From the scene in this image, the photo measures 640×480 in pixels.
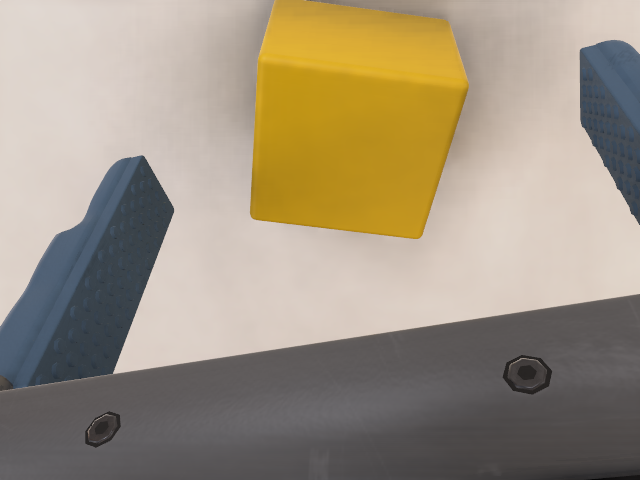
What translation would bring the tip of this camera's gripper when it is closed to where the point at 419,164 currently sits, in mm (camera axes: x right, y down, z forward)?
(17, 7, -1)

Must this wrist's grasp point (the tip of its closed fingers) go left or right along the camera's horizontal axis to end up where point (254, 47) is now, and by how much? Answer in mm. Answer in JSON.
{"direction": "left", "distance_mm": 28}

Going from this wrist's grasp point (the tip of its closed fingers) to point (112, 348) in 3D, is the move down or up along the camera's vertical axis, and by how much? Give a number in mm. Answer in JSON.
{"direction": "down", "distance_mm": 50}

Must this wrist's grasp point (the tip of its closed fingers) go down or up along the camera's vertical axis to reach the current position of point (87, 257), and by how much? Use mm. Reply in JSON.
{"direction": "down", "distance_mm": 30}

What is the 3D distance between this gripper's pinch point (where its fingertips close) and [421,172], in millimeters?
20

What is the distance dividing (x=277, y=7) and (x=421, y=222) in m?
0.070

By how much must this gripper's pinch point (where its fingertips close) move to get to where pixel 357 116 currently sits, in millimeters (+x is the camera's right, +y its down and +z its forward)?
(1, -4, -10)

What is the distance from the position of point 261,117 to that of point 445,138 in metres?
0.046

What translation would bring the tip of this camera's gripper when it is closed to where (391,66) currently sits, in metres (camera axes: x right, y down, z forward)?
(0.008, -0.014, -0.015)

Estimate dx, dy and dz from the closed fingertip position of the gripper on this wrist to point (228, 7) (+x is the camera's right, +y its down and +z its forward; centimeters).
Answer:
(-3.4, -4.0, 1.4)

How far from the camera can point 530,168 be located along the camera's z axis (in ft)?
0.648

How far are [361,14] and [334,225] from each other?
58 mm

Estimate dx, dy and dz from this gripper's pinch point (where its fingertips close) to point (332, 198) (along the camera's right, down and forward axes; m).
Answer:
(-0.005, 0.015, 0.007)

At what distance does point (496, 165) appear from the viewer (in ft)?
0.648

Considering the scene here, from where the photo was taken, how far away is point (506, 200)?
20.7 cm

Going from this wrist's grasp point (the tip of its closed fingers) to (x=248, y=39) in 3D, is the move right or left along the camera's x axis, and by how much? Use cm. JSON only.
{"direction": "left", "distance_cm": 3.0}

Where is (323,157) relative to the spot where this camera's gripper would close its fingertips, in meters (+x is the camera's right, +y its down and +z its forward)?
(-0.008, 0.005, -0.001)

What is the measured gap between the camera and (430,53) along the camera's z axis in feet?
0.477

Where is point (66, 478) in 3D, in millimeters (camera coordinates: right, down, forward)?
(-29, 28, 68)

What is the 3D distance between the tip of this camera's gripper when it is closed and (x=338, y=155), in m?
0.006
